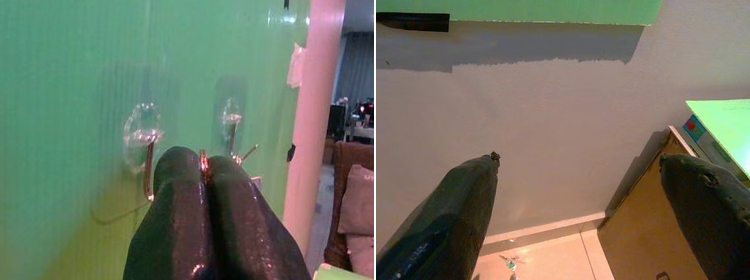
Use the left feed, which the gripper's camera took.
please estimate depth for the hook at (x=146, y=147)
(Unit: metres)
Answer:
0.144 m
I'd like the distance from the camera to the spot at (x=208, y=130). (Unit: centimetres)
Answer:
19.6 cm
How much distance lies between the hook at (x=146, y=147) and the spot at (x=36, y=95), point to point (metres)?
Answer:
0.059 m
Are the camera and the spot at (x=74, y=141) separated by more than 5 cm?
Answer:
yes
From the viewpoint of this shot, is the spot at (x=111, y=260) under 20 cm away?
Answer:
yes
